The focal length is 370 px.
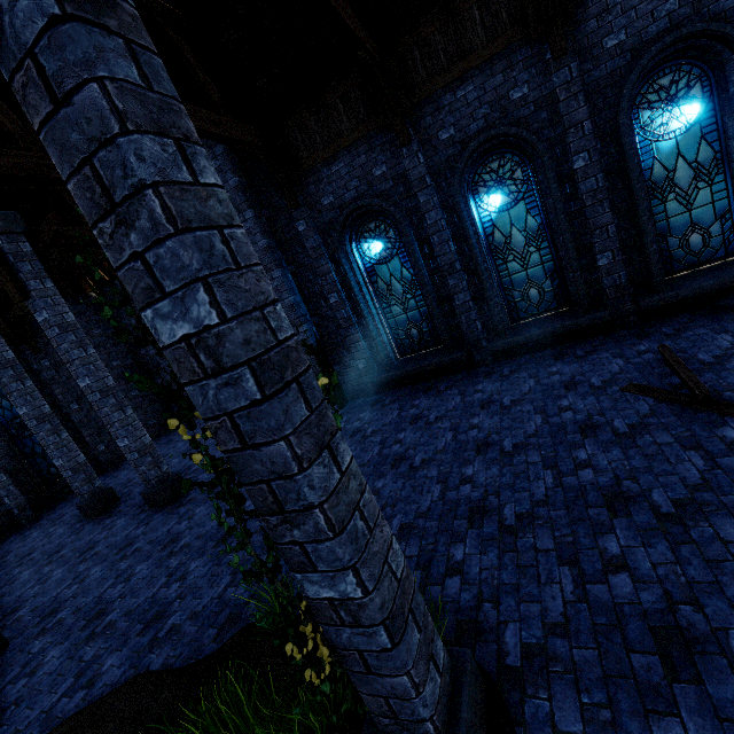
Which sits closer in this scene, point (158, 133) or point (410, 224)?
point (158, 133)

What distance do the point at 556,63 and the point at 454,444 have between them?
23.1 feet

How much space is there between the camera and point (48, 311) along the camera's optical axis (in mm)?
7953

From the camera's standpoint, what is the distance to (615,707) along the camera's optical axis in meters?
2.45

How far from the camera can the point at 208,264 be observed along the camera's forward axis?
157 cm

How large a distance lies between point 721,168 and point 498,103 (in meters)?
4.24

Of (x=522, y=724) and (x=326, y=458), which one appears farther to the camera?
(x=522, y=724)

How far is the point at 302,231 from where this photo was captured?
30.4 feet

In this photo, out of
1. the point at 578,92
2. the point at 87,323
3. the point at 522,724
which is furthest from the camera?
the point at 87,323

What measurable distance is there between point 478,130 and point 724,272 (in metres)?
5.36

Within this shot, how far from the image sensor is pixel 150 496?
901 cm

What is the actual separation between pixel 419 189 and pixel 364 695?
837cm

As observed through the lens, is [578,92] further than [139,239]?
Yes

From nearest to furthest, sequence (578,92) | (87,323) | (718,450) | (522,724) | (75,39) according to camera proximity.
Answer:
1. (75,39)
2. (522,724)
3. (718,450)
4. (578,92)
5. (87,323)

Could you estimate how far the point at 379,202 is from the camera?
324 inches

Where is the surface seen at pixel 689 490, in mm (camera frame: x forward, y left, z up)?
(3701, -3256, -1243)

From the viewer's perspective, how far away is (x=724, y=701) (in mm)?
2273

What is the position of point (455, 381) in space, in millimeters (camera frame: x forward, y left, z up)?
(8930, -2163, -349)

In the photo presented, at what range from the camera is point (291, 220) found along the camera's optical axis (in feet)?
30.6

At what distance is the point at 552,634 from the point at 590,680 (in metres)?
0.38

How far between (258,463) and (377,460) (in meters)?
5.24

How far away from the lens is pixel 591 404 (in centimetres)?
577

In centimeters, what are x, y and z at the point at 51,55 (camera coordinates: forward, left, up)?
(136, 117, 116)
